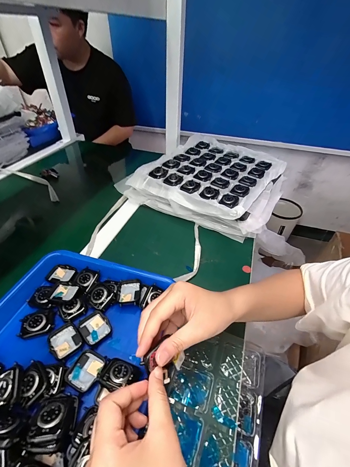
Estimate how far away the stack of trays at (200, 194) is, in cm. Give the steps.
Endpoints: (136, 169), (269, 219)
True size ≈ 36.0 cm
Size in the image = √((269 − 136)² + (219 − 169)²) = 142 px
Focal length ≈ 230 px
Distance = focal length × true size ÷ size in the image = 230 × 36.0 ÷ 142 = 58.3 cm
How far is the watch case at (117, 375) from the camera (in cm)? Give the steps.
Endpoints: (99, 383), (138, 367)
True size ≈ 5.1 cm
Size in the image = √((138 − 99)² + (383 − 367)²) = 42 px
Distance = focal length × true size ÷ size in the image = 230 × 5.1 ÷ 42 = 27.9 cm
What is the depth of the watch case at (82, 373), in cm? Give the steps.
Endpoints: (99, 354), (72, 387)
True size ≈ 5.2 cm
Size in the image = √((99 − 72)² + (387 − 354)²) = 43 px
Distance = focal length × true size ÷ size in the image = 230 × 5.2 ÷ 43 = 27.8 cm
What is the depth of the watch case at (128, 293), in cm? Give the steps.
Endpoints: (129, 281), (129, 303)
True size ≈ 3.6 cm
Size in the image = 303 − 281 = 22 px
Distance = focal length × true size ÷ size in the image = 230 × 3.6 ÷ 22 = 37.6 cm
